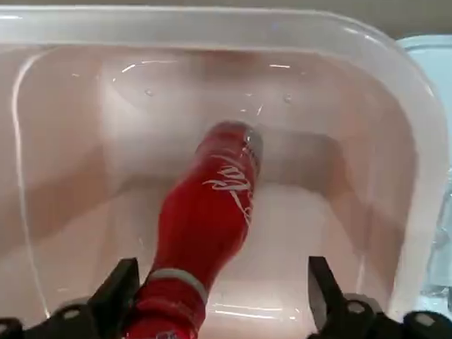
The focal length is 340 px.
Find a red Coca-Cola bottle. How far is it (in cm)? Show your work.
Position in the image: (205, 215)
Edge pixels: (158, 228), (236, 251)
Size in the image = sqrt((236 - 158)^2 + (251 - 228)^2) = 81 px
Real size ≈ 4.0 cm
Depth = focal length * real size / size in the image = 340 * 4.0 / 81 = 16.8 cm
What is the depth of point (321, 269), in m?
0.127
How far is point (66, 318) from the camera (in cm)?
9.8
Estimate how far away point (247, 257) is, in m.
0.327
